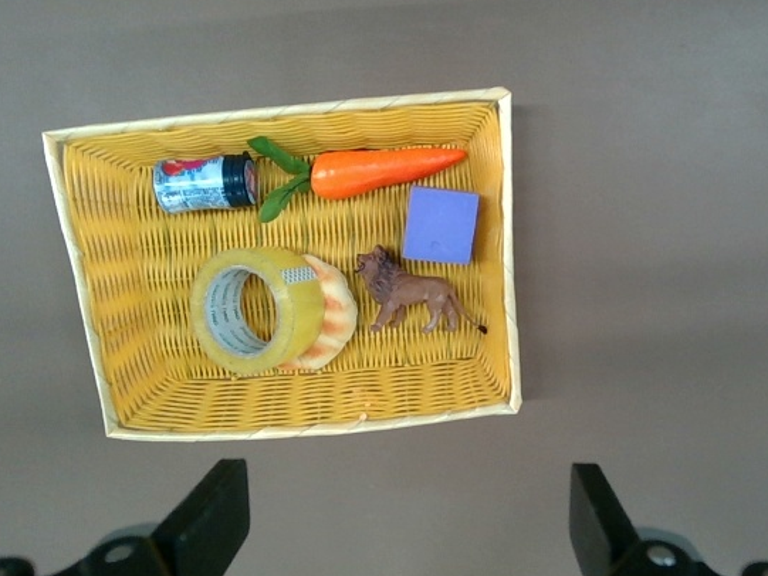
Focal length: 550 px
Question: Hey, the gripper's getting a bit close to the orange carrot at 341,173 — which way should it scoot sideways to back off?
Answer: right

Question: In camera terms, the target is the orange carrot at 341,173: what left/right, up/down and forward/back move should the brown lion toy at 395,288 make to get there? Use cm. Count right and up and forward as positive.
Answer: (-4.6, 10.4, -2.4)

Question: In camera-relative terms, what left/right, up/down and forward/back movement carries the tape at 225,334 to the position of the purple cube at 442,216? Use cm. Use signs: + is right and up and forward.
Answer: (20.0, 10.5, -2.8)

